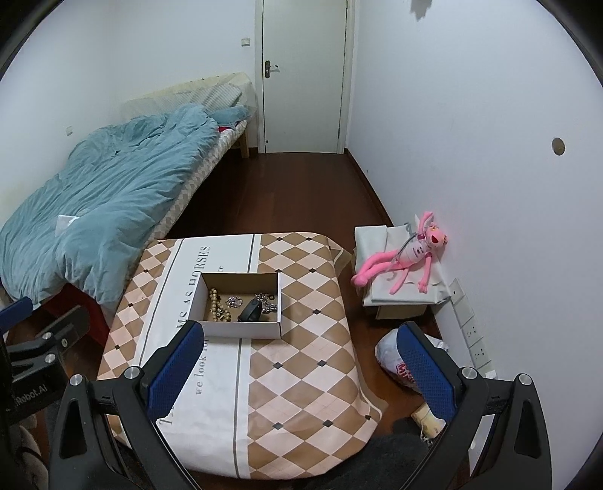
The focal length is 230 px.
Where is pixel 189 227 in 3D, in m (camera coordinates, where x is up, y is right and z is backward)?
(0.186, -0.708, -1.369)

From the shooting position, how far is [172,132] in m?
1.167

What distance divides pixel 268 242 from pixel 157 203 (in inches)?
16.36

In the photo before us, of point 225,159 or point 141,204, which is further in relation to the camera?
point 225,159

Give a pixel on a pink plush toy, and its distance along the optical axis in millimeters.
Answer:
[411,260], 865 millimeters

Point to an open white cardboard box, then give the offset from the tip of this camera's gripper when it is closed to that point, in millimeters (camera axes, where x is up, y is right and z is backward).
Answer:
(241,329), offset (-96, -107, -272)

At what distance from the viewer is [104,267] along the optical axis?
0.431m

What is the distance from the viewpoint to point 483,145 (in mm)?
492

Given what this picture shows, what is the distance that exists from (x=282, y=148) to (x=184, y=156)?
1599 mm

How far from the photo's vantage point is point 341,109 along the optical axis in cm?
196.4

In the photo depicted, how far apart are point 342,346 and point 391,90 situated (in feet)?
4.591

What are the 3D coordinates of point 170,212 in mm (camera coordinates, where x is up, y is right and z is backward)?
(167, -486, -769)

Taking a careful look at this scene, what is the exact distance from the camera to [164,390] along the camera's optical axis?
65 mm

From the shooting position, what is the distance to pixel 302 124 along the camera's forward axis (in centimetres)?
207.8

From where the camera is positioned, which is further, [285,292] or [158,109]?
[158,109]

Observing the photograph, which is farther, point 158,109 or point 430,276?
point 158,109

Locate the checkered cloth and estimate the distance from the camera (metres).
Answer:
[302,369], 0.391 metres

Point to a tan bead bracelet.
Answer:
[218, 310]

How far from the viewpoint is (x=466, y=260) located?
65.6cm

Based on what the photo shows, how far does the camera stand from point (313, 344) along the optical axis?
428mm

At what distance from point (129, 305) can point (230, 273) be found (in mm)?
299
